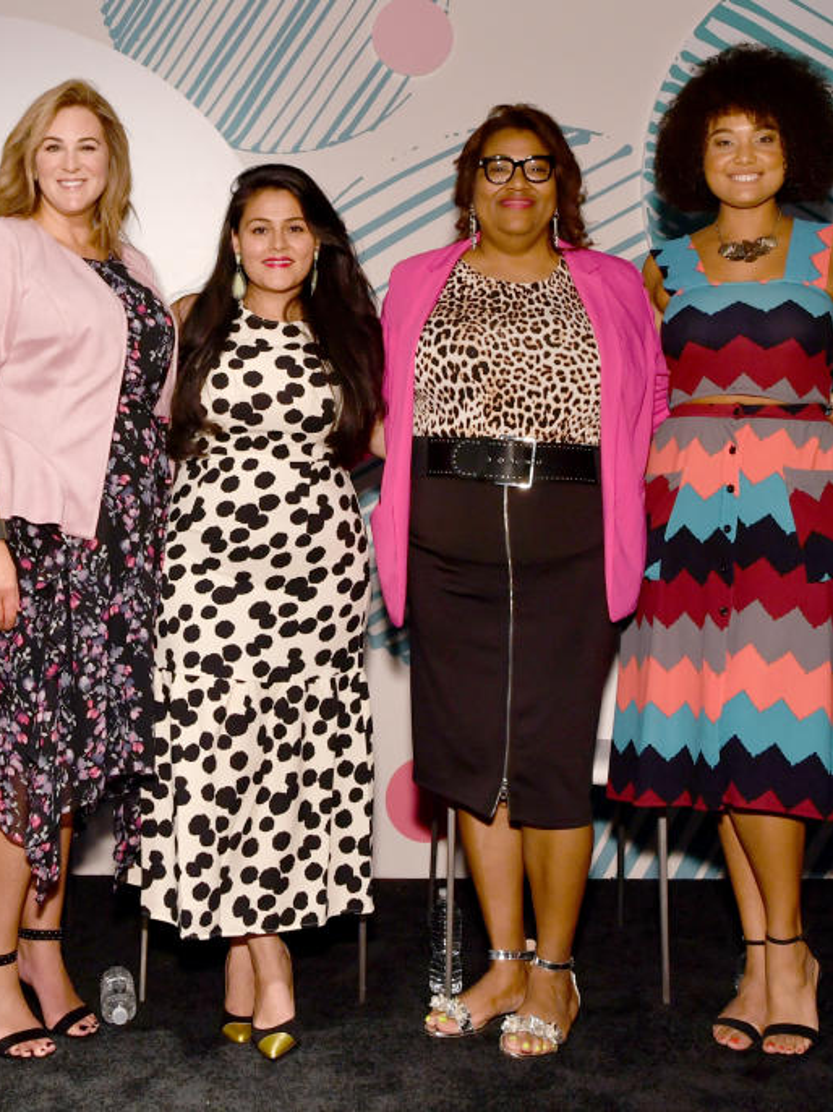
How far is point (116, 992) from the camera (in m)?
2.84
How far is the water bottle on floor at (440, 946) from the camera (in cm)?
295.3
